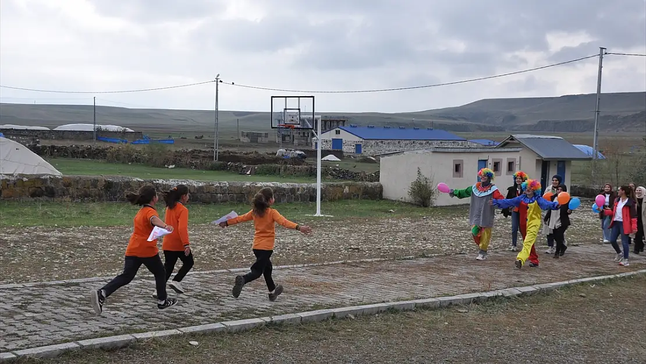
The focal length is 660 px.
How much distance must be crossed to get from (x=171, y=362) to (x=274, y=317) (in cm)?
167

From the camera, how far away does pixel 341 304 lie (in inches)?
316

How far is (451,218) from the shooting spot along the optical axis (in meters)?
21.0

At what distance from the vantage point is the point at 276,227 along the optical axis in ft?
54.3

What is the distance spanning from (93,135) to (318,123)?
60.3 meters

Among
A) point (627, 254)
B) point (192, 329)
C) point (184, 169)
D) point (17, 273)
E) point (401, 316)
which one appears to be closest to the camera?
point (192, 329)

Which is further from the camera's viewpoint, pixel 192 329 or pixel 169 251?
pixel 169 251

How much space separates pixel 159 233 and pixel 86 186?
1501 cm

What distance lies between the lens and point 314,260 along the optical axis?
38.0 feet

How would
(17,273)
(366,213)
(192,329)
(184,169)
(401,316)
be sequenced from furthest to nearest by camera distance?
(184,169) > (366,213) > (17,273) > (401,316) > (192,329)

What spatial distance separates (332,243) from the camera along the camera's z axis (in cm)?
1402

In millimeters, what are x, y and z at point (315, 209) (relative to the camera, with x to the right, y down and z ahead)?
(-243, 915, 21922)

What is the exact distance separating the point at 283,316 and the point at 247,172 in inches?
1236

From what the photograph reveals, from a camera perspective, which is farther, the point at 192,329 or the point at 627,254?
the point at 627,254

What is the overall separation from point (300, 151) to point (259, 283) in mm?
49971

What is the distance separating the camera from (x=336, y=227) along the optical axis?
1719cm

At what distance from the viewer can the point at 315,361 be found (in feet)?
19.8

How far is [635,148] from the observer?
36.5 meters

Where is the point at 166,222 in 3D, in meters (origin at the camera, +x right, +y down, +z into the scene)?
(-1.90, 0.49, 7.93)

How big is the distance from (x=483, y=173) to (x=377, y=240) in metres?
3.64

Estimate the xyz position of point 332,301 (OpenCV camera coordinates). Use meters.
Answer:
(0.11, 1.49, 8.16)

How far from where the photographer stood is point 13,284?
28.0 feet

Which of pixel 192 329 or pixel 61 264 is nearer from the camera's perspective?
pixel 192 329
